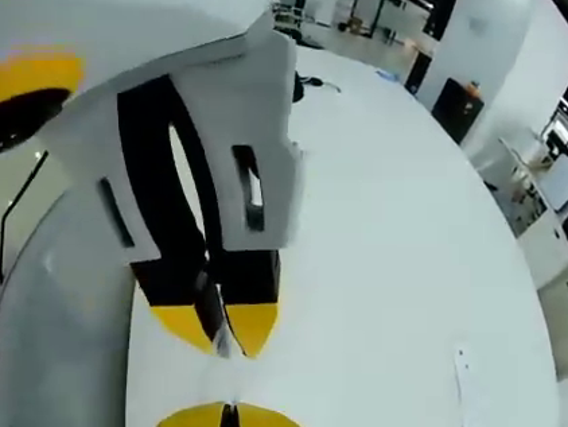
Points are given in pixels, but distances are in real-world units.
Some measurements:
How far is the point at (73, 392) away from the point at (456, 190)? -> It's about 108 centimetres.
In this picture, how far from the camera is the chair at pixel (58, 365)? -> Looks like 21 centimetres.
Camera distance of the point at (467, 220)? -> Maybe 74 centimetres.
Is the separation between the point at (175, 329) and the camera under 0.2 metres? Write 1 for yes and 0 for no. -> 1
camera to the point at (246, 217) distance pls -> I'd say 8 centimetres.
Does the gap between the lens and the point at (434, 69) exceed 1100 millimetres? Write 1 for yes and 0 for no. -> 1
